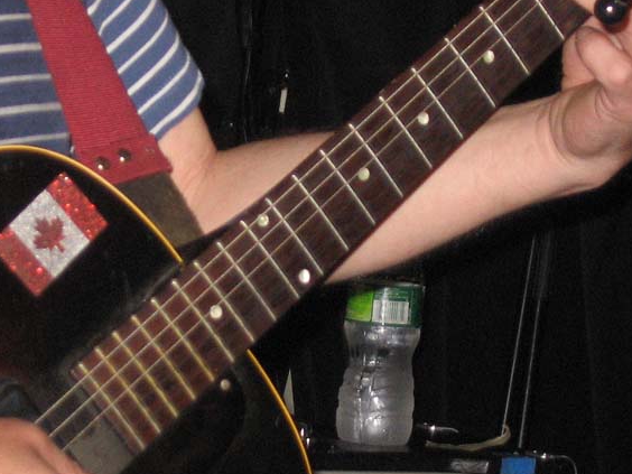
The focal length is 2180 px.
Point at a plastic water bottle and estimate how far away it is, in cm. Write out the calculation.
Pixel: (379, 363)
Edges: (372, 445), (388, 280)
Size in the image = √((388 − 372)² + (445 − 280)²) = 166 px
True size ≈ 17.0 cm
Depth = focal length × true size / size in the image = 2180 × 17.0 / 166 = 223.3 cm
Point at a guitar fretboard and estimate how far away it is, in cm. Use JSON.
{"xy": [336, 197], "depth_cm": 125.8}
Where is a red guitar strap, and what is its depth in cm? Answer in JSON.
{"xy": [62, 17], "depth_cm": 132.8}
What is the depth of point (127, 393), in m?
1.175
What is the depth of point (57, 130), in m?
1.325
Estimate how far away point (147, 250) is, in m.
1.202
